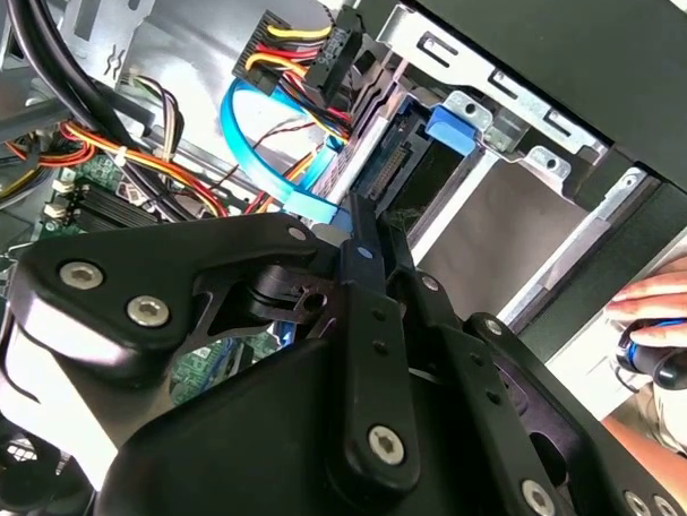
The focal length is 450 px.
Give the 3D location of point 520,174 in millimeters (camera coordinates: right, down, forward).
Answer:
(98, -46, 250)

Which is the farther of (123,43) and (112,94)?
(112,94)

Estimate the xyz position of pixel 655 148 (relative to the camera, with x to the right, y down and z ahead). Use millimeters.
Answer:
(97, -34, 139)

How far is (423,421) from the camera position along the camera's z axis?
0.081 metres

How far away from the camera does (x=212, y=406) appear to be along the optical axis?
6.5cm

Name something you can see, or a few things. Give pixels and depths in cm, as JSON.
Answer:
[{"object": "disk", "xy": [410, 156], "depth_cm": 16.1}]

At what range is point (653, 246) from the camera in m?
0.154

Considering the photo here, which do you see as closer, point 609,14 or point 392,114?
point 609,14

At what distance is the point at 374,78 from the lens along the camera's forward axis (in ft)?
0.803

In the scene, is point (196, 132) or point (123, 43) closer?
point (123, 43)

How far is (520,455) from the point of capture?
0.236 ft

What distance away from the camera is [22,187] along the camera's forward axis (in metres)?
0.293

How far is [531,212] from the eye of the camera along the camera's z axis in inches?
8.63

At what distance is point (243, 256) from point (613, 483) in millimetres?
82

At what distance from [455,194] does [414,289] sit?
0.061 meters

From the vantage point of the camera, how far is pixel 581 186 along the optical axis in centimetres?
15.1

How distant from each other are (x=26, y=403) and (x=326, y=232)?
7.9 cm

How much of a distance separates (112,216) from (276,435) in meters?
0.294
